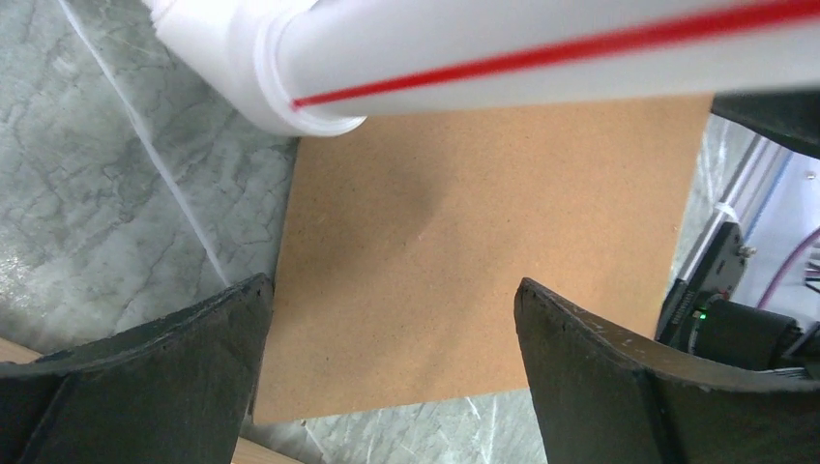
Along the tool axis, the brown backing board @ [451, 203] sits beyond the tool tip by 5.2 cm.
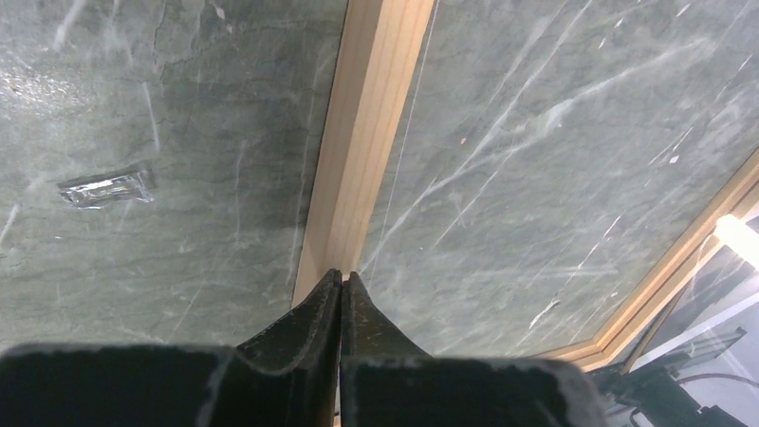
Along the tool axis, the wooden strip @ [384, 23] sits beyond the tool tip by 3.1 cm.
